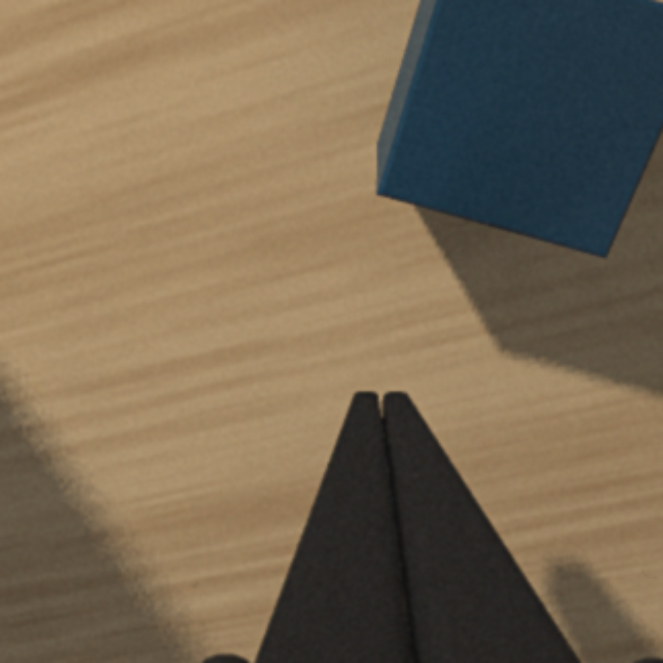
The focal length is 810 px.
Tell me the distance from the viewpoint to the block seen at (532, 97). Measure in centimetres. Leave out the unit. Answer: 12.6
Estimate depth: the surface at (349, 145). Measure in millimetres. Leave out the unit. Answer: 171
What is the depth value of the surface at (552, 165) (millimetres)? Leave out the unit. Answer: 130
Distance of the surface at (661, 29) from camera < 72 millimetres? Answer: no
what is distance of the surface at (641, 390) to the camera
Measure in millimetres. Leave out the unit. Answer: 192
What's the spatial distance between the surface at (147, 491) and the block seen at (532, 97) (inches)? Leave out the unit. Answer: 5.6
